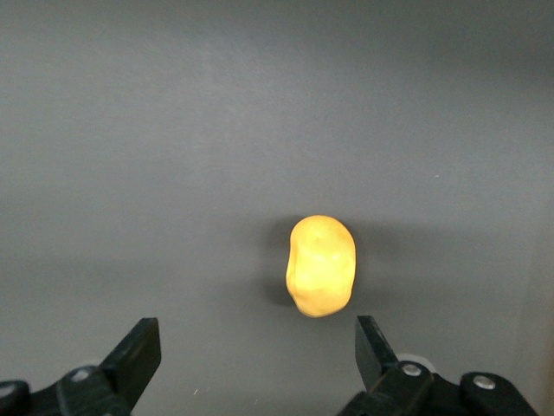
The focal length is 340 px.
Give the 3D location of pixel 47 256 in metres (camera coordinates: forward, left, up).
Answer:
(0.344, 0.240, -0.046)

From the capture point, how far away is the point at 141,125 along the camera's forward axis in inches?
12.70

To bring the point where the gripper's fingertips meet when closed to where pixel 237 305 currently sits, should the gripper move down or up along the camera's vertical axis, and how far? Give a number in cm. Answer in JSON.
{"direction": "down", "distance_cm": 3.5}

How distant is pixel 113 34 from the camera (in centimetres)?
31.1

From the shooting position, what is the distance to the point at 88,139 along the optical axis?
0.326 meters

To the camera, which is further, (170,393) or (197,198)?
(170,393)

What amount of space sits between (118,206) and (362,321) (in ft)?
0.917

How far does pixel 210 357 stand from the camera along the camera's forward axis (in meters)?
0.357

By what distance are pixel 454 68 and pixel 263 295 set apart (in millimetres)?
286

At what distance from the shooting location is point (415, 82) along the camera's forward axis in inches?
12.33

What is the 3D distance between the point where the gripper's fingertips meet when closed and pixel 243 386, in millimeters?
237

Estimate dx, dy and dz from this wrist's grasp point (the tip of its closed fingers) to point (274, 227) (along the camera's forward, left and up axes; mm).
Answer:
(171, -5, 47)

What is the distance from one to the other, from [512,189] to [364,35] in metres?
0.206

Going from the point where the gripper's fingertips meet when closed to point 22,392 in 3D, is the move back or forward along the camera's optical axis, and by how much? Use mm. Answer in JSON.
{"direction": "back", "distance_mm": 68}

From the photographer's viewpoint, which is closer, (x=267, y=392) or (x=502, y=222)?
(x=502, y=222)

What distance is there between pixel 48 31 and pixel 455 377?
534mm

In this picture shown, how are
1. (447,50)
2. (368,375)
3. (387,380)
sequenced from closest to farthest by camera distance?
(387,380), (368,375), (447,50)

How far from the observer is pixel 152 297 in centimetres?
34.8

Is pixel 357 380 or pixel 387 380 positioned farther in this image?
pixel 357 380

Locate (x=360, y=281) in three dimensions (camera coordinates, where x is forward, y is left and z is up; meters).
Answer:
(0.342, -0.082, -0.071)

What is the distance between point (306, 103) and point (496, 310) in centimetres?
28.6

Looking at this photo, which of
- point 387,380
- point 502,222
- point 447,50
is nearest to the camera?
point 387,380

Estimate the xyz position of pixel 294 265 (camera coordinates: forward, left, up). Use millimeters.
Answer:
(295, -13, -47)

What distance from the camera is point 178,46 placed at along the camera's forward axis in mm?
312

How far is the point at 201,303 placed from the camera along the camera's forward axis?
1.144 ft

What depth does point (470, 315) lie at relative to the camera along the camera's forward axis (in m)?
0.345

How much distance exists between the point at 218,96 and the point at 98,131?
4.83 inches
